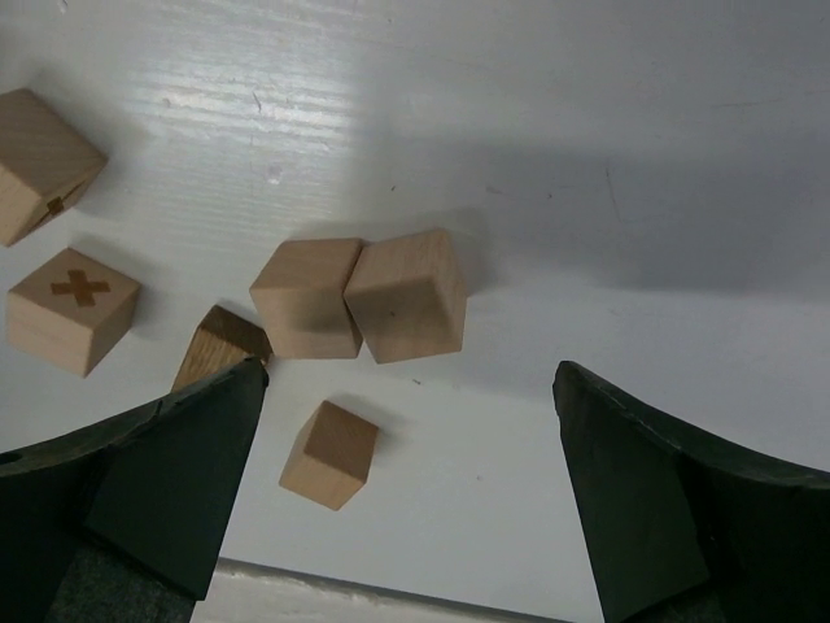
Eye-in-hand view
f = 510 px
After rotating the image a quarter turn to the left, would the cube at x=405, y=291 sit above or below the wood block at x=70, y=310?
(1) below
(2) above
-> 2
With the photo rotated by one half turn, is the cube at x=405, y=291 to the left or right of the wood block at x=70, y=310?
(1) left
(2) right
-> 1
